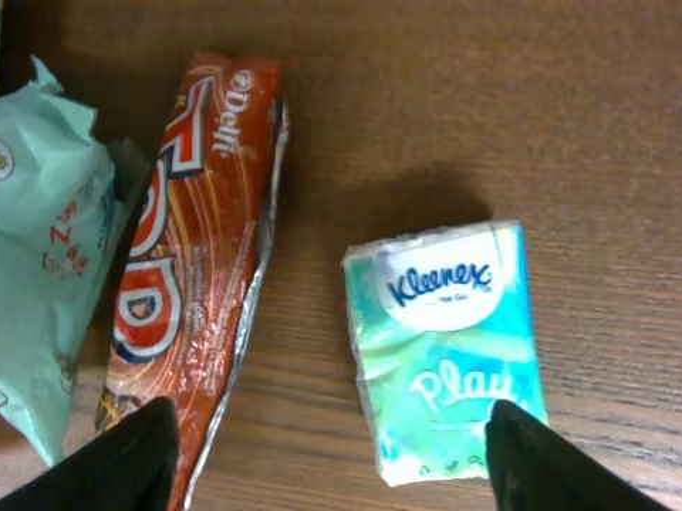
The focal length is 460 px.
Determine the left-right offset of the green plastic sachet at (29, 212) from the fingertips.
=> 89 millimetres left
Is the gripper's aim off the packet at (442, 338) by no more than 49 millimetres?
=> yes
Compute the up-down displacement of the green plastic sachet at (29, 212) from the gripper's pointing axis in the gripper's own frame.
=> 26 millimetres up
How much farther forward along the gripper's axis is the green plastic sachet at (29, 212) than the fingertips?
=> roughly 55 millimetres
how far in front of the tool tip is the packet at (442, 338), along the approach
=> roughly 37 millimetres
